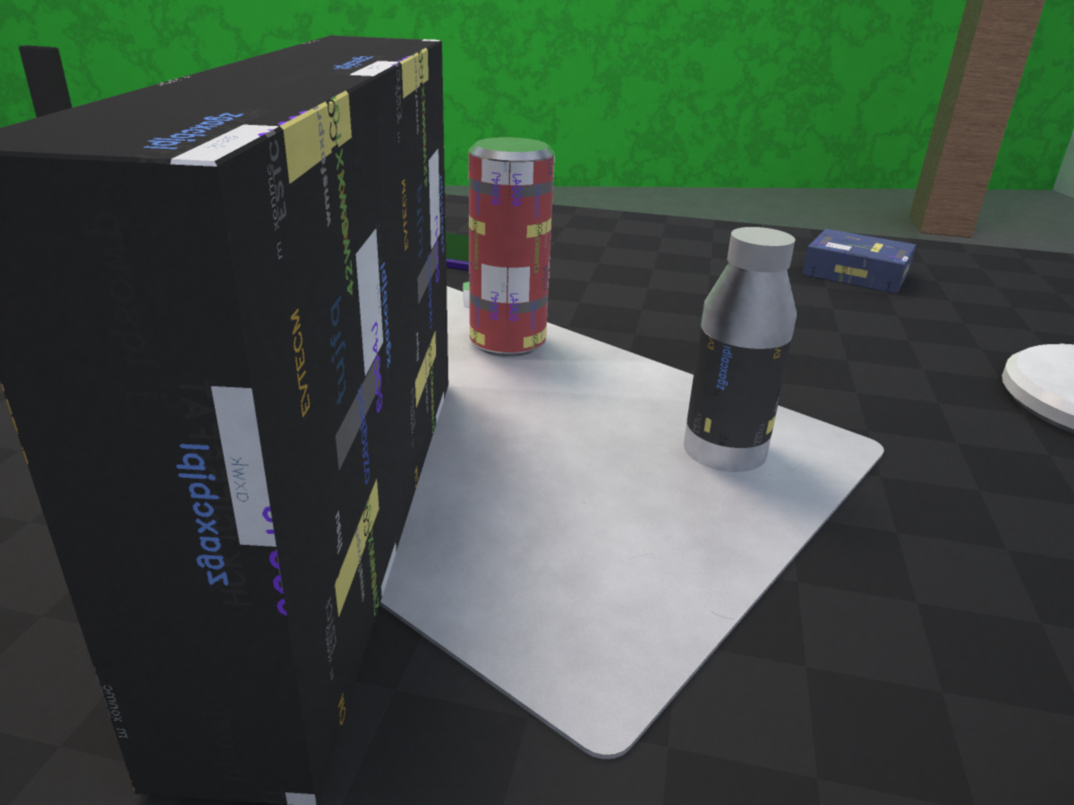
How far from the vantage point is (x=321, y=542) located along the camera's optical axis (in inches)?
9.29

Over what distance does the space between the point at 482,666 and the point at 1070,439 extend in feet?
1.261

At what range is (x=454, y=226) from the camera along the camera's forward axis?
79.8cm

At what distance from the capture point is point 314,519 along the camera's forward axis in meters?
0.228

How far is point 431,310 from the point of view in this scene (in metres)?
0.414

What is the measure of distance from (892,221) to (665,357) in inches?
131.66

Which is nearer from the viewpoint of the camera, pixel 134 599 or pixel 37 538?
pixel 134 599

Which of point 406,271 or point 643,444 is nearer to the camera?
point 406,271

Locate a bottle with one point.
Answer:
(742, 353)

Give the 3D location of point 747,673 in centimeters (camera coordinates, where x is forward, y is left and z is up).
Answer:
(30.3, -8.0, -10.4)

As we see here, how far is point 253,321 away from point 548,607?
0.642ft

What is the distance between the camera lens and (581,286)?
66.2 centimetres

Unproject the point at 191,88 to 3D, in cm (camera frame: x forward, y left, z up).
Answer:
(23.0, 10.0, 9.1)

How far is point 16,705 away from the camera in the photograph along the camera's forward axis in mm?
278

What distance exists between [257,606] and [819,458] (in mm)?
324

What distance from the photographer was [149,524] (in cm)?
19.5

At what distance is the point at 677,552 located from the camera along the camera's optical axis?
14.22 inches

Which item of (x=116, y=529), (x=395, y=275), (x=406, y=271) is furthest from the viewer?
(x=406, y=271)
